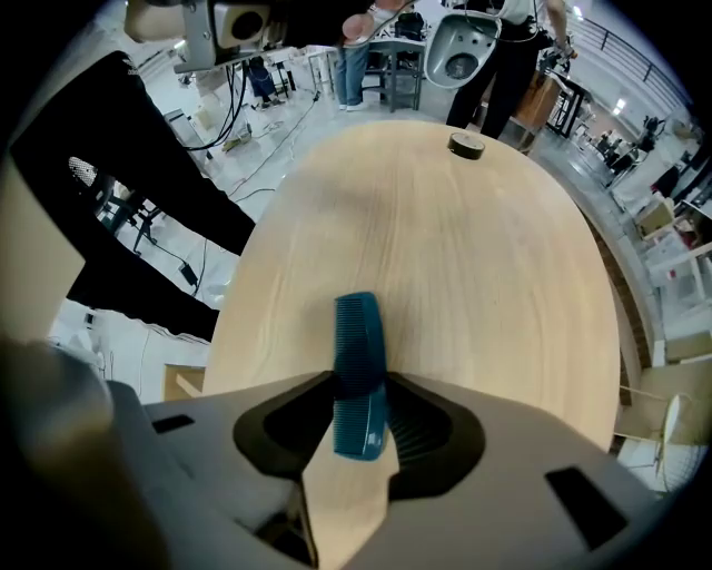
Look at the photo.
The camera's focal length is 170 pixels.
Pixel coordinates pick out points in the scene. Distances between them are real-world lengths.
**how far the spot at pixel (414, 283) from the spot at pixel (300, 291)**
9.4 centimeters

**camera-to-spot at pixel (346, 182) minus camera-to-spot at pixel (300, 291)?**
4.1 centimeters

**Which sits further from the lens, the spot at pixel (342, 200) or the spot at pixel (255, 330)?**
the spot at pixel (342, 200)

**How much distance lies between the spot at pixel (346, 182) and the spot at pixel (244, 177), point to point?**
144.2 centimeters

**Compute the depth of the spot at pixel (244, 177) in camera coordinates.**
102.1 centimeters

